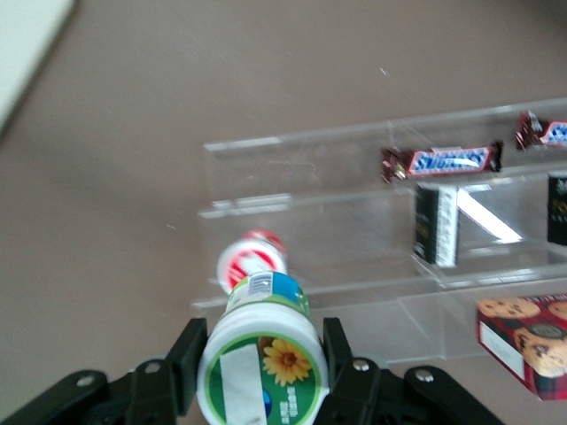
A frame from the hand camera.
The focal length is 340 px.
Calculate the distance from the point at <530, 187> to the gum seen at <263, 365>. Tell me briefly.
roughly 45.5 centimetres
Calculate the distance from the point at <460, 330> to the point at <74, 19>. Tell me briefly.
roughly 58.2 centimetres
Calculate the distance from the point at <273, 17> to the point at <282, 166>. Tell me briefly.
roughly 19.0 centimetres
